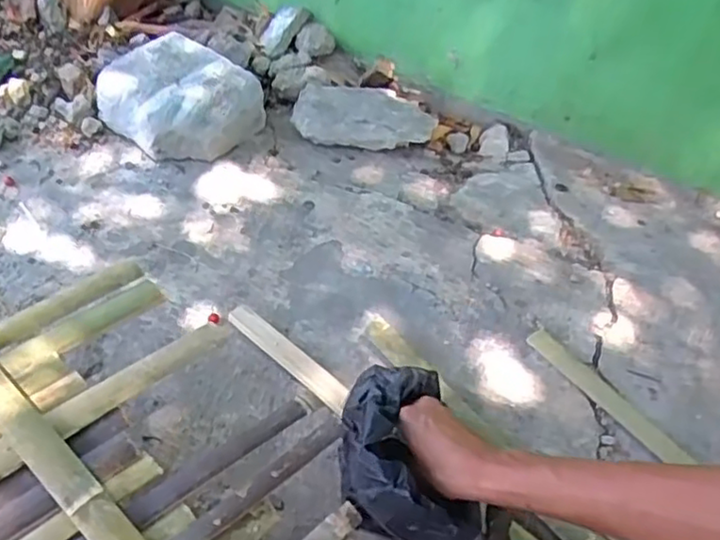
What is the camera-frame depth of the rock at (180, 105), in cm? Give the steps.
Opposite edges: (96, 96), (263, 96)
True size across the view ~ 28.5 cm
Size in the image = 263 - 96 = 167 px
Focal length ~ 670 px
Depth = focal length * true size / size in the image = 670 * 28.5 / 167 = 114.3 cm
